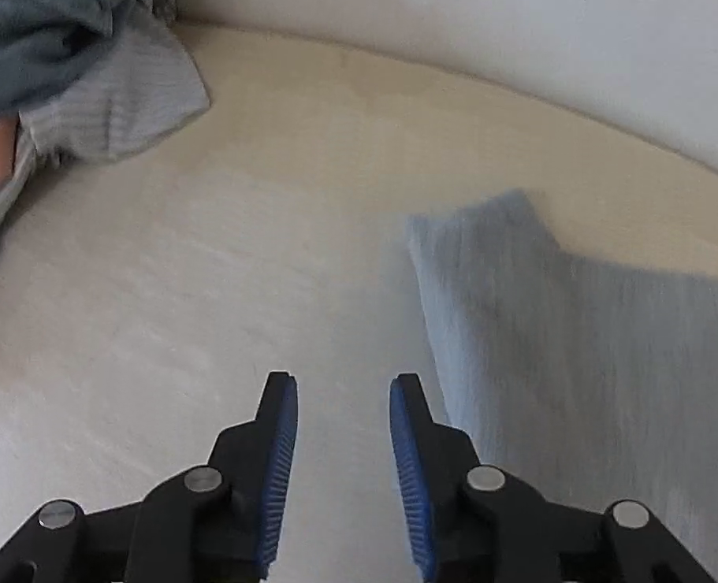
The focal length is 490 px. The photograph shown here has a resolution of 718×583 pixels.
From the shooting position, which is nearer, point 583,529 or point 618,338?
point 583,529

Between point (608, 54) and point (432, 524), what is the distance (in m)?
0.27

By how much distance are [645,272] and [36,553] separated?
25.7cm

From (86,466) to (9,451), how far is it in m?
0.05

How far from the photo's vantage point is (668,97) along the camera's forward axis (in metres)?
0.23

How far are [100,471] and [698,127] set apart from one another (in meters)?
0.38

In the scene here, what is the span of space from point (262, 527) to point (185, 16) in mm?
388

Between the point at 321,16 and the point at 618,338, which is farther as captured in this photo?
the point at 321,16

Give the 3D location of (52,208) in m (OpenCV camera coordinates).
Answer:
(-0.185, -0.047, 0.249)

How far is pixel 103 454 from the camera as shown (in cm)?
19.0

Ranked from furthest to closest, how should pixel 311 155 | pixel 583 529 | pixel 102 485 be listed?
1. pixel 311 155
2. pixel 102 485
3. pixel 583 529

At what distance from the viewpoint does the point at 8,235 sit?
0.24m

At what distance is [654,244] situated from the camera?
22.6 centimetres

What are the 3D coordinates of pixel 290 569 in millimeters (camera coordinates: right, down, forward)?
(-26, 111, 169)

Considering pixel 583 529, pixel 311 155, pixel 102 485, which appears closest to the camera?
pixel 583 529

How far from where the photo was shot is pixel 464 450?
0.305 feet

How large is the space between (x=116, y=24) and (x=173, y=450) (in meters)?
0.23

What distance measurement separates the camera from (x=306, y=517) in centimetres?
17.9

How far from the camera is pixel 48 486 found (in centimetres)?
18.2

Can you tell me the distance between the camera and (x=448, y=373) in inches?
7.77

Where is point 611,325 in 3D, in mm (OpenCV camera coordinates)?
(117, 18, 205)

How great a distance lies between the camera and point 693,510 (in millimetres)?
168

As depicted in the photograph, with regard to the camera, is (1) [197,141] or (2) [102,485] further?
(1) [197,141]
